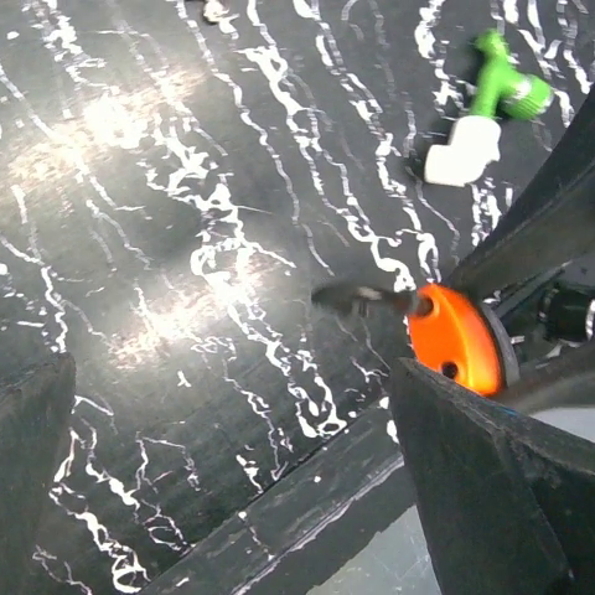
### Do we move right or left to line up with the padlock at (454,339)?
right

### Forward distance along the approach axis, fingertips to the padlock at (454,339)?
1.3 inches

